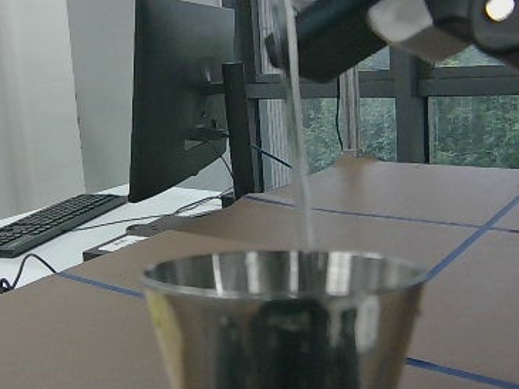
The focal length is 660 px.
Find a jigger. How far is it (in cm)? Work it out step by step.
Location: (283, 344)
Opposite edges: (167, 370), (400, 370)
Size in the image = 400 - 167 = 233 px
True size ≈ 7.6 cm
Distance = focal length × true size / size in the image = 660 × 7.6 / 233 = 21.5 cm
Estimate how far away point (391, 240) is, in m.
0.861
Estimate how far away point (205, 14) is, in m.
1.226
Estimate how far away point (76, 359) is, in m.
0.579
